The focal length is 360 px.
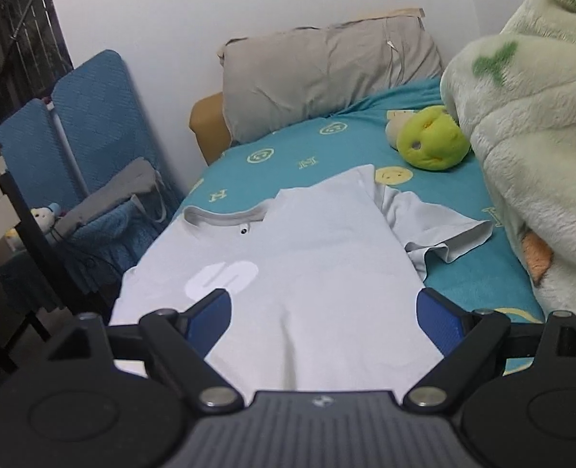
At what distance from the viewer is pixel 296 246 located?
440 millimetres

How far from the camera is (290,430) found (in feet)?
0.17

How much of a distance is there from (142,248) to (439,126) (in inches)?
34.06

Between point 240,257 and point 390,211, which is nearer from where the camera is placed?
point 390,211

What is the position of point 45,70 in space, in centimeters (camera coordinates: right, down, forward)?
(-109.8, -68.3, 119.1)

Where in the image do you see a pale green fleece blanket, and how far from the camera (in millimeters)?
(558, 180), 156 millimeters

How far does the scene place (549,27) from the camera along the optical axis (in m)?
0.21

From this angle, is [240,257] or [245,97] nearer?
[240,257]

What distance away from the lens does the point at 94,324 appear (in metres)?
0.08

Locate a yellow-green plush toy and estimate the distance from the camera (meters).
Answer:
(433, 136), 0.513 meters

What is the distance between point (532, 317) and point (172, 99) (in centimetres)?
126.8

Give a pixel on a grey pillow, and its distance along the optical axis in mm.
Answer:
(327, 74), 929 mm

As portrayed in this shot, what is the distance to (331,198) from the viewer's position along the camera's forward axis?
47.8 cm

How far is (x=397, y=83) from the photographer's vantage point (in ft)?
2.94

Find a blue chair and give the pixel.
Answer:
[78,121]

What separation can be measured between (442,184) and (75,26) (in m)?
1.42

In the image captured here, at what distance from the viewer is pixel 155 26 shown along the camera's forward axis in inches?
41.71

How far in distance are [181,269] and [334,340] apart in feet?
0.96

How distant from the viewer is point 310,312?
1.091 feet

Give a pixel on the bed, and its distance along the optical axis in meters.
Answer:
[477,281], 0.310 meters

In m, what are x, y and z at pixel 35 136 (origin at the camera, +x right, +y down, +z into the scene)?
(-1.072, -0.378, 1.185)

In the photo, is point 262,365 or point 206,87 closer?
point 262,365

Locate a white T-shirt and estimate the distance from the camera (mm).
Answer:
[313, 266], 392 mm
